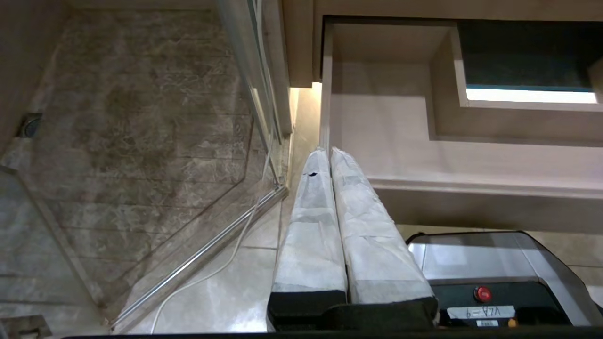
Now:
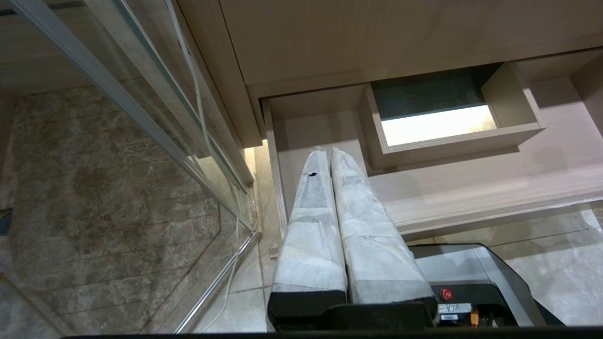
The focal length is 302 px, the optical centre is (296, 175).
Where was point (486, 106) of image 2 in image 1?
[592, 93]
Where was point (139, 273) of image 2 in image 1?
[150, 203]
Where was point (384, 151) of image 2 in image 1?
[462, 104]
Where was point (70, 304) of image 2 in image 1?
[74, 218]
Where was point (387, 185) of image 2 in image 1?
[452, 154]
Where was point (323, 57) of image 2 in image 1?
out of view
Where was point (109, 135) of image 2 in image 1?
[151, 60]
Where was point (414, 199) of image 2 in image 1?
[482, 177]
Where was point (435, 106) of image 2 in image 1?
[524, 82]
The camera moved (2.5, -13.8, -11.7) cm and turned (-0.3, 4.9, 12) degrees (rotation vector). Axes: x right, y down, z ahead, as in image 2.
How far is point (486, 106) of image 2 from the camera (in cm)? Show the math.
Same point in image 1: (592, 93)
Lens distortion: too large to triangulate
Estimated depth ≈ 87.8 cm
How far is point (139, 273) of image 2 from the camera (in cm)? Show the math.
Same point in image 1: (150, 203)
Lens distortion: small
Corrected for the turn = (150, 203) rotated by (0.3, -4.9, -12) degrees = (126, 237)
Shift in y = 237 - 273 = -36 px
Pixels from centre = 237 - 175 = 62 px
Depth = (focal length × move down - pixels from centre × move ahead) / shift = (302 × (-13.8) - 62 × (-11.7)) / (-36) = (-4167.6 - (-725.4)) / (-36) = -3442.2 / (-36) = 95.6 cm
